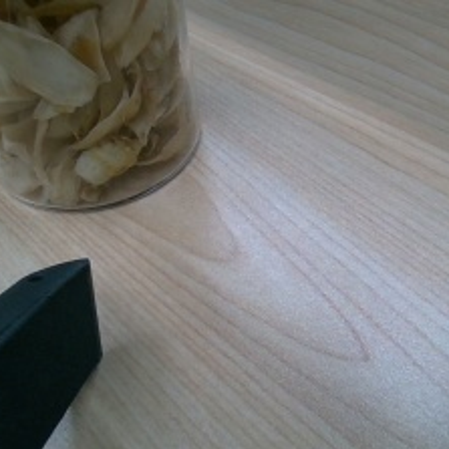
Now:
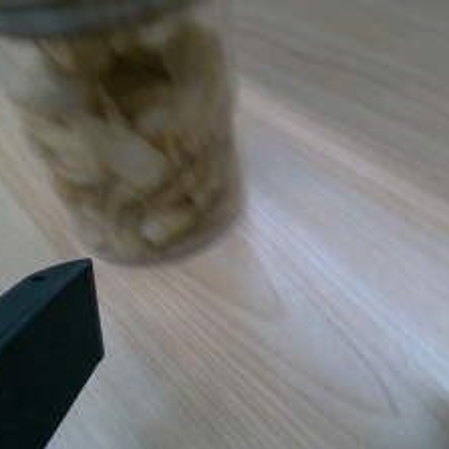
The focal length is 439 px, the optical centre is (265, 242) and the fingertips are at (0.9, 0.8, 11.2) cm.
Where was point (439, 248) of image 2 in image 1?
[415, 186]
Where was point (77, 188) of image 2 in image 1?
out of view
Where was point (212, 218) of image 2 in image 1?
[159, 157]
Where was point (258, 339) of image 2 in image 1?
[213, 286]
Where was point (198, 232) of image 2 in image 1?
[143, 173]
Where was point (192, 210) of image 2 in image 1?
[134, 145]
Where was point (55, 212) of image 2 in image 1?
out of view
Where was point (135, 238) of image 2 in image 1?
[71, 181]
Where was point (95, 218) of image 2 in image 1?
[23, 159]
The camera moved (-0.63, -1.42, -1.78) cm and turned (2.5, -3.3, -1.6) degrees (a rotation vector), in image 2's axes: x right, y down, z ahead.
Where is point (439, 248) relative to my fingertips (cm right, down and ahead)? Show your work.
Match in image 1: (415, 186)
Lens distortion: small
Corrected for the turn = (415, 186) rotated by (-2.5, 3.3, 1.6) degrees = (444, 209)
Parallax in y = 209 - 248 = -39 px
Pixels from centre = 209 - 242 = -33 px
Depth = (focal length * move down - pixels from centre * move ahead) / parallax = (439 * (-1.42) - (-33) * (-1.78)) / (-39) = (-623.38 - 58.74) / (-39) = -682.12 / (-39) = 17.5 cm
Right of the camera = (x - centre x) * depth / focal length = (439 - 265) * 17.5 / 439 = 6.9 cm
Down from the camera = (y - centre y) * depth / focal length = (248 - 242) * 17.5 / 439 = 0.2 cm
From the fingertips = (right, down, depth) - fingertips = (6.9, 0.2, 17.5) - (0.9, 0.8, 11.2) = (6.0, -0.6, 6.3) cm
Would the fingertips close on that exact spot? no
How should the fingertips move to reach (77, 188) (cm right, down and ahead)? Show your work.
Match in image 1: out of view, so can't triangulate
Depth by eye ≈ 14.9 cm
Right of the camera = (x - centre x) * depth / focal length = (77 - 265) * 14.9 / 439 = -6.4 cm
Down from the camera = (y - centre y) * depth / focal length = (188 - 242) * 14.9 / 439 = -1.8 cm
From the fingertips = (right, down, depth) - fingertips = (-6.4, -1.8, 14.9) - (0.9, 0.8, 11.2) = (-7.3, -2.6, 3.7) cm
Would the fingertips close on that exact spot? no
